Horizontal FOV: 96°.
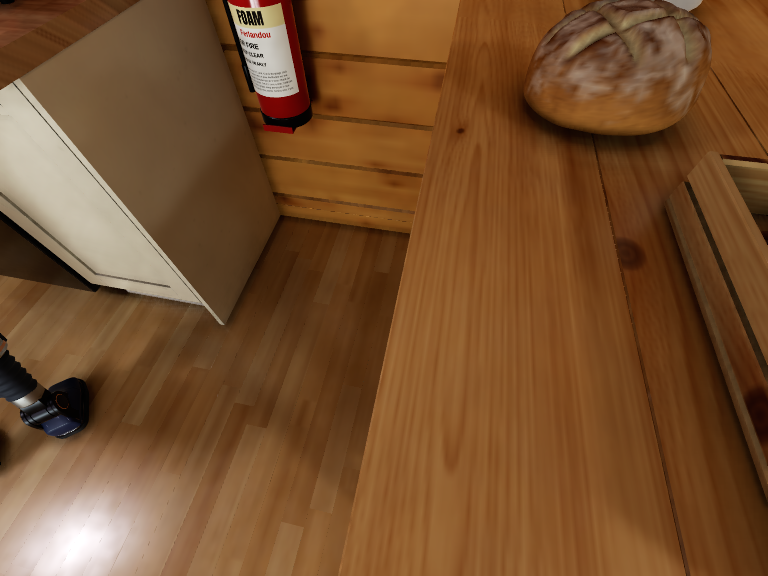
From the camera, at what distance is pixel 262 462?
103.9cm

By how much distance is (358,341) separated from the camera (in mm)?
1254

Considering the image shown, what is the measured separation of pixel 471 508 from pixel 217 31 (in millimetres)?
1296

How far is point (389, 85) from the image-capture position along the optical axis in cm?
103.4

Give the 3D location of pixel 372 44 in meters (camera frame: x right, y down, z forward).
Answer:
(-0.031, -0.666, 0.953)

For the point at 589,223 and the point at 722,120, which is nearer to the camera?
the point at 589,223

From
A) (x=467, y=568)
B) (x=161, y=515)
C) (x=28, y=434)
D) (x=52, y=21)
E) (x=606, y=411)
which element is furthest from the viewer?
(x=28, y=434)

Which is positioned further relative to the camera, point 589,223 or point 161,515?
point 161,515

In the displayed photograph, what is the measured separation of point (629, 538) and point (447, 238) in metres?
0.236

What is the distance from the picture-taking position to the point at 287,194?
4.930ft

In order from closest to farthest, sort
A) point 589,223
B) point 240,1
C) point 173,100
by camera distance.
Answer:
point 589,223 < point 240,1 < point 173,100

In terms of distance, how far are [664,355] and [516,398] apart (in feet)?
0.389

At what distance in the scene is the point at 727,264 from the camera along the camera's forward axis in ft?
0.835

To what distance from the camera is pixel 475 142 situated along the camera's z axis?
1.308 ft

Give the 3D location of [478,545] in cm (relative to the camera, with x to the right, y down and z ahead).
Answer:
(5.2, 14.3, 19.3)

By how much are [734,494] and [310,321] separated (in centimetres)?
119.6

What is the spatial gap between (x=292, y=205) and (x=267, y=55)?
0.719m

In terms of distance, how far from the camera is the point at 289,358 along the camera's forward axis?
1.220 meters

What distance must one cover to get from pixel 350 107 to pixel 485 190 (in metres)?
0.923

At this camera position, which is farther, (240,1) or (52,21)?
(240,1)

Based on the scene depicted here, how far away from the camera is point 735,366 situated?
0.771ft

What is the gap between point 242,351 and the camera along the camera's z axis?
123.6cm

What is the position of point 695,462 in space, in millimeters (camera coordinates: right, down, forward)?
(193, 108, 216)
